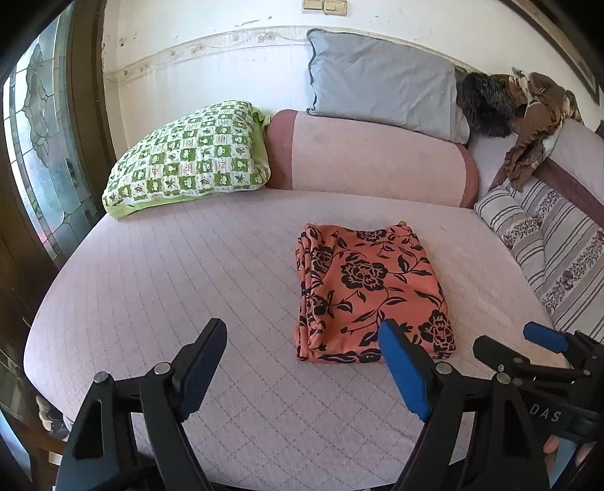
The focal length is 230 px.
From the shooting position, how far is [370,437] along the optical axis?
218mm

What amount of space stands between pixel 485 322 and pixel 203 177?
0.745 metres

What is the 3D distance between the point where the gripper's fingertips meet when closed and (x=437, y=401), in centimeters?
8.8

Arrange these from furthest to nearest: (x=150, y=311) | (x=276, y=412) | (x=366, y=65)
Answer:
(x=366, y=65) → (x=150, y=311) → (x=276, y=412)

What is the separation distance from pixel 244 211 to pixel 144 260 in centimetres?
28.2

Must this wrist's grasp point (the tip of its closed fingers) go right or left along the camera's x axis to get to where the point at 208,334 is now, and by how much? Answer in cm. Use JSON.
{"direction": "left", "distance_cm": 4.2}

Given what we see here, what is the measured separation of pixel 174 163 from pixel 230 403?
22.54 inches

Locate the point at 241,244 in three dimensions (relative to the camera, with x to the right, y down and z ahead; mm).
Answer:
(-126, -32, 482)

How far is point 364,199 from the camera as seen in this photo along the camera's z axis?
67.1cm

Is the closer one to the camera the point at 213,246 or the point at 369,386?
the point at 369,386

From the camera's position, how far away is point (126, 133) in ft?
2.762

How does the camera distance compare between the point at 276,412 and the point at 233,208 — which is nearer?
the point at 276,412

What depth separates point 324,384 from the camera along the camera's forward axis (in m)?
0.275

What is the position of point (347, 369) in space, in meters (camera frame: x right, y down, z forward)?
(0.065, 0.153, 0.292)

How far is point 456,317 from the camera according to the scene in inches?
14.08

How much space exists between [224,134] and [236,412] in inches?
25.21

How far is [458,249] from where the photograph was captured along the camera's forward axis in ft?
1.674

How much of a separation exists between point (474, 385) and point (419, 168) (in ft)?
2.564

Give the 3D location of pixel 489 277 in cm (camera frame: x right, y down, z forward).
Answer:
(47.1, 4.4, 43.5)

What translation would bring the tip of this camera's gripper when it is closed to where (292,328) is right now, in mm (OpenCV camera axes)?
(-12, 69, 212)

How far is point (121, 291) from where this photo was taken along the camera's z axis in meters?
0.358

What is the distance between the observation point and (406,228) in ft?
1.537

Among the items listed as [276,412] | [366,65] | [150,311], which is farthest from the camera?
[366,65]

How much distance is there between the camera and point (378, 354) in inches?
10.85

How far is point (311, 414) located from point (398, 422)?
0.387 feet

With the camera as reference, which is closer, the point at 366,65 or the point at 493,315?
the point at 493,315

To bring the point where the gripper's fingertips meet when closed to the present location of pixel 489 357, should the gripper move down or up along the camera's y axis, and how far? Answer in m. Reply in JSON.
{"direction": "down", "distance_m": 0.036}
